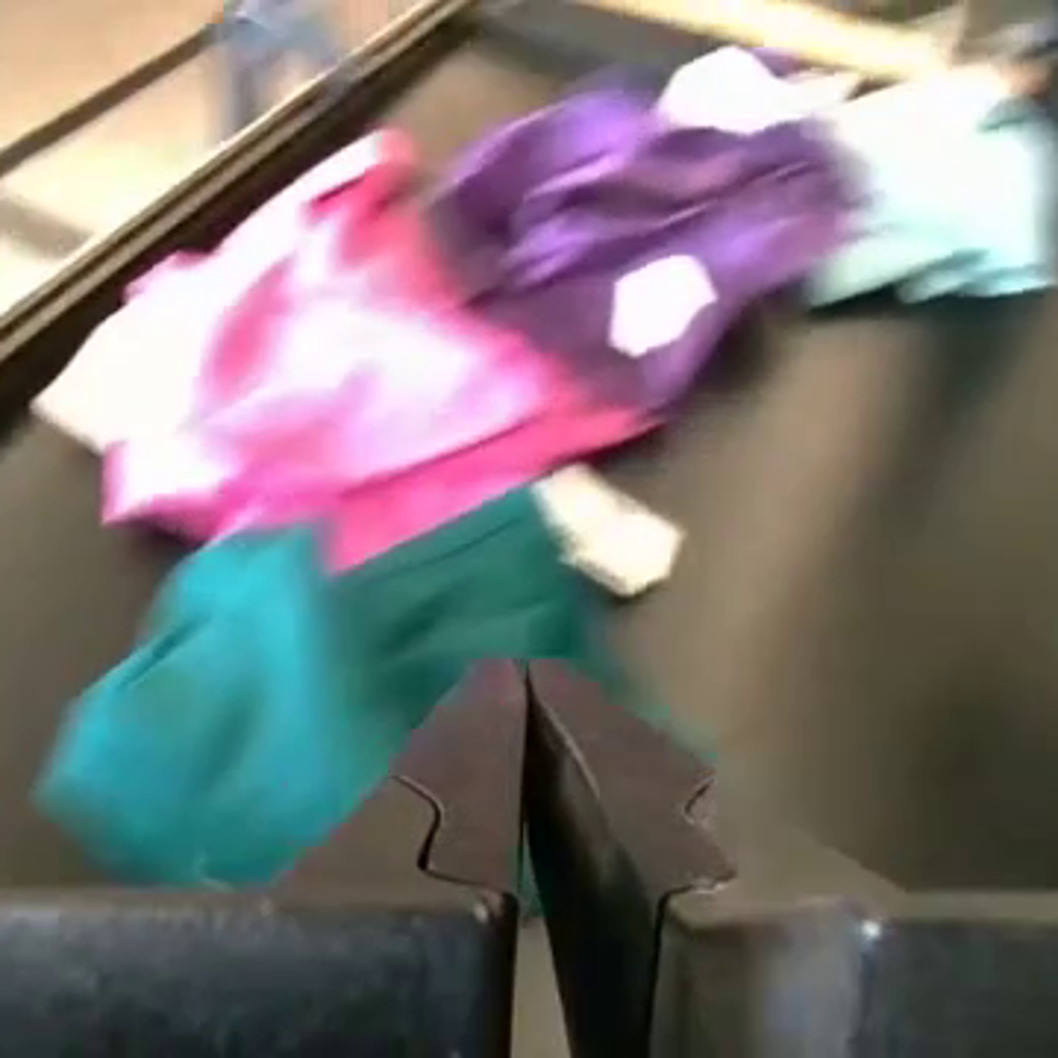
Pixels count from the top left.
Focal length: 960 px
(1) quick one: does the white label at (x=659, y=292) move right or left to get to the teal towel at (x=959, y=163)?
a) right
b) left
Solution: a
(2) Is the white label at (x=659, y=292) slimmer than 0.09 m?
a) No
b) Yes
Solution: b
